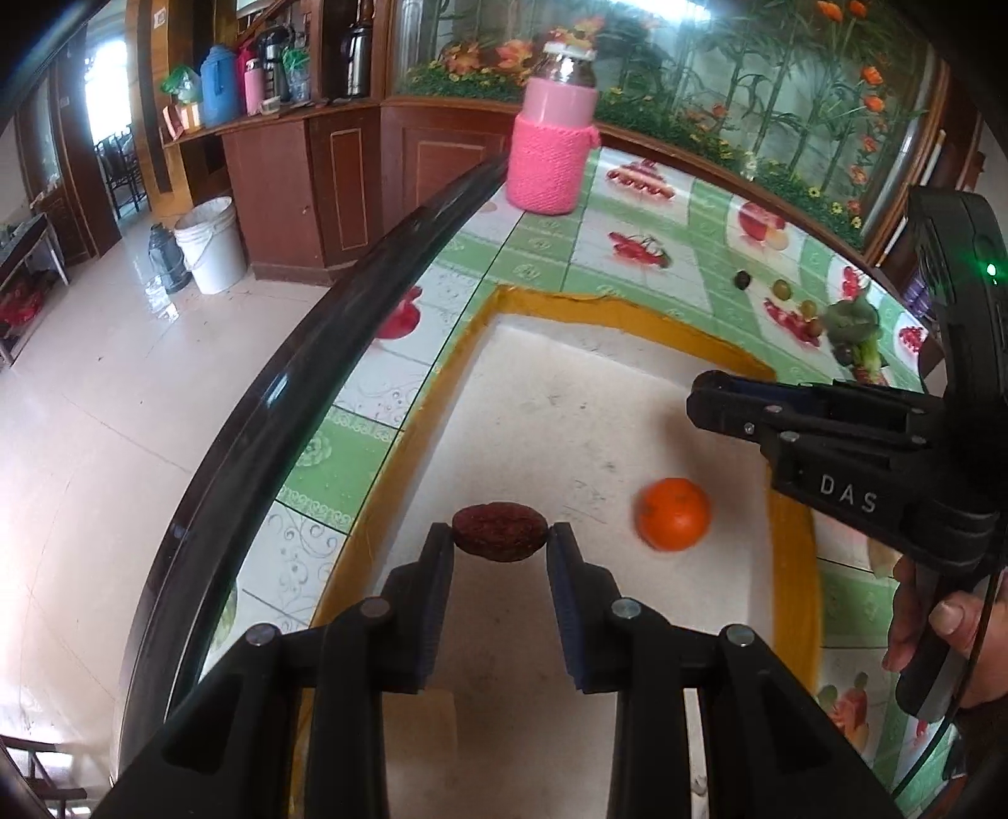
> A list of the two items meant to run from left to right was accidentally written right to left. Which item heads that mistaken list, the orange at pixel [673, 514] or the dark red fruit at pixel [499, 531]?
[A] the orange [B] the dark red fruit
[A]
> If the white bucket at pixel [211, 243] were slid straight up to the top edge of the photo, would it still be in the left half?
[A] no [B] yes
[B]
